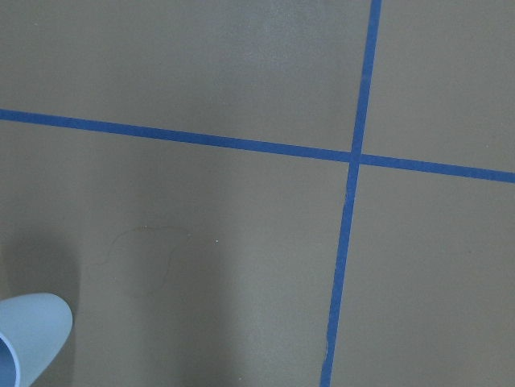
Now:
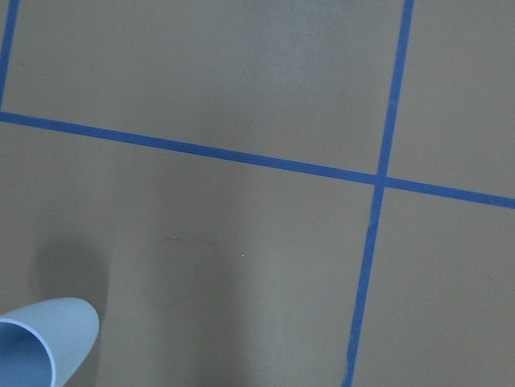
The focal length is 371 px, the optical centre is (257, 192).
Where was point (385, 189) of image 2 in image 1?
[360, 166]
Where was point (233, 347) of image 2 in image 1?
[212, 334]
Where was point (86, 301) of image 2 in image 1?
[57, 296]
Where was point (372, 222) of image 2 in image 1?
[348, 201]
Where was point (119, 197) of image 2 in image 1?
[86, 186]
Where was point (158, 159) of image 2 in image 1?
[125, 145]
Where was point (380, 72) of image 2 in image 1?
[350, 47]
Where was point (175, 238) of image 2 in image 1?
[146, 226]
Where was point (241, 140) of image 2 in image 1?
[211, 122]
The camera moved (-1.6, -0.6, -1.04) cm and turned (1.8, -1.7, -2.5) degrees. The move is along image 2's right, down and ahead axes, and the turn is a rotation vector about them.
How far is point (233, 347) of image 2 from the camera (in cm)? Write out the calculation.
In image 1: (212, 334)
Lens distortion: small
Without the rotation = (212, 334) rotated by (-1.8, 1.7, 2.5) degrees = (216, 345)
Shift in x = 216 - 233 = -17 px
Pixels from centre = 216 - 257 = -41 px
Depth = (focal length * move right - pixels from centre * move ahead) / shift = (371 * (-1.6) - (-41) * (-1.04)) / (-17) = (-593.6 - 42.64) / (-17) = -636.24 / (-17) = 37.4 cm
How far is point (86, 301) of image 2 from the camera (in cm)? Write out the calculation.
In image 1: (57, 296)
Lens distortion: small
Without the rotation = (57, 296) rotated by (-1.8, 1.7, 2.5) degrees = (65, 298)
Shift in x = 65 - 86 = -21 px
Pixels from centre = 65 - 257 = -192 px
Depth = (focal length * move right - pixels from centre * move ahead) / shift = (371 * (-1.6) - (-192) * (-1.04)) / (-21) = (-593.6 - 199.68) / (-21) = -793.28 / (-21) = 37.8 cm
